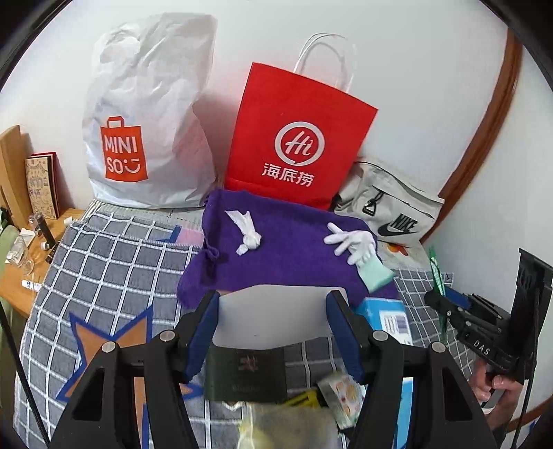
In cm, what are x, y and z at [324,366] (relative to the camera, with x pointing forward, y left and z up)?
(25.1, -7.1, -17.5)

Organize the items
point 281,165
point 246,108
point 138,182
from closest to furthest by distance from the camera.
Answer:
point 138,182, point 246,108, point 281,165

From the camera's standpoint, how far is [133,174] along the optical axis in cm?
25.4

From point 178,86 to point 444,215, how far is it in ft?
2.808

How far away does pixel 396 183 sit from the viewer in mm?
412

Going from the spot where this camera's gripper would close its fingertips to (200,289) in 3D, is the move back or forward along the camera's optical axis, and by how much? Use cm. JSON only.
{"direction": "forward", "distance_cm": 11.0}

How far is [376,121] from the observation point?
415mm

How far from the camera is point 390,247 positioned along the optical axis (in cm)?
50.6

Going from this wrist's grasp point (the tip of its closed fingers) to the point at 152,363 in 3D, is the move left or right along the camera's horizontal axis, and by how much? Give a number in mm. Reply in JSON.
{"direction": "left", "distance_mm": 40}

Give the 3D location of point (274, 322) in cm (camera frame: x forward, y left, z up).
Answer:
(10.6, -0.1, -4.3)

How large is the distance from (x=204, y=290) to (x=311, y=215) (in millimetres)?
272

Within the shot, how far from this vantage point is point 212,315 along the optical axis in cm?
9.4

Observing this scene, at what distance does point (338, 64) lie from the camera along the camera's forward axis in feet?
1.029

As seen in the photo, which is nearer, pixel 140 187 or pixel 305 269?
pixel 140 187

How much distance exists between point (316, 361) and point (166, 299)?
21.8 cm

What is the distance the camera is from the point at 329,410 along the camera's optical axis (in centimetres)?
18.3

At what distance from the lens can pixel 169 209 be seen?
35.4 centimetres

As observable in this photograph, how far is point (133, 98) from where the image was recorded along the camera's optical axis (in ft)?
0.576

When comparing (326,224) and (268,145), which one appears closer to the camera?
(268,145)

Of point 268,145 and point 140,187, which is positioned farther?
point 268,145

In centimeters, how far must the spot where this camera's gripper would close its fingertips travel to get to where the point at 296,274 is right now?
21.8

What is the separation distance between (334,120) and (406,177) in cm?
26.2

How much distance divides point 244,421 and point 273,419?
37 millimetres

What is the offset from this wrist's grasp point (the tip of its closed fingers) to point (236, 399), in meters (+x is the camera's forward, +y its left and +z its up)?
(0.018, 0.033, -0.107)

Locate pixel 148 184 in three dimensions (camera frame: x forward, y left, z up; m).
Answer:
(0.277, 0.191, 0.084)

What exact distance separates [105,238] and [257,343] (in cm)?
31.1

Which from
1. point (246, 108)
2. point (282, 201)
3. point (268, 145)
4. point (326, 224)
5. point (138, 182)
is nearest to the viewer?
point (138, 182)
